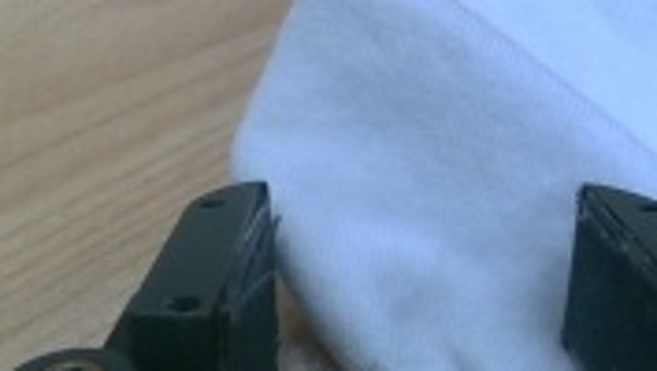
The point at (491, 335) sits 3.8 in from the camera.
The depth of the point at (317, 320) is 3.9 in.
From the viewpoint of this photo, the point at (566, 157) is 4.1 in away.
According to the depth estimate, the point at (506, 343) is 3.8 in from the camera.
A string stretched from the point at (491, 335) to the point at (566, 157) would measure 1.0 in.
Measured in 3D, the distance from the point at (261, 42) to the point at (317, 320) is 2.3 in.
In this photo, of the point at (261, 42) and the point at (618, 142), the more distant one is the point at (261, 42).
